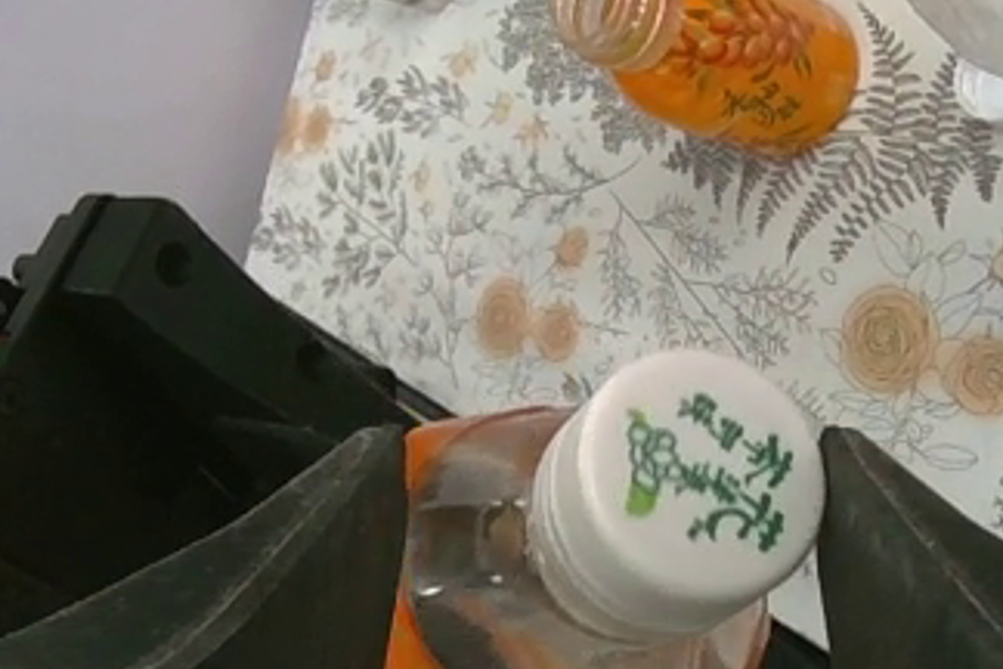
Scrolling through this picture from its lower end, which of the slim orange bottle at (713, 44) or the white cap at (676, 500) do you come across first? Format: JSON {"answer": "the white cap"}
Someone sharing the camera's viewpoint is told to glance toward the slim orange bottle at (713, 44). With 12 o'clock straight ahead, should they glance nearer 3 o'clock or 9 o'clock? Format: JSON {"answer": "3 o'clock"}
If both were identical tools, which would look smaller to this wrist camera, the slim orange bottle at (713, 44) or the white cap at (676, 500)? Format: JSON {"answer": "the slim orange bottle"}
If the camera fired its flash, would the slim orange bottle at (713, 44) catch more of that light than the white cap at (676, 500)? Format: JSON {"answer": "no"}
If the white cap at (676, 500) were used as a stand-in for the size of the slim orange bottle at (713, 44), would that underestimate or overestimate the size of the slim orange bottle at (713, 44)? Format: JSON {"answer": "underestimate"}
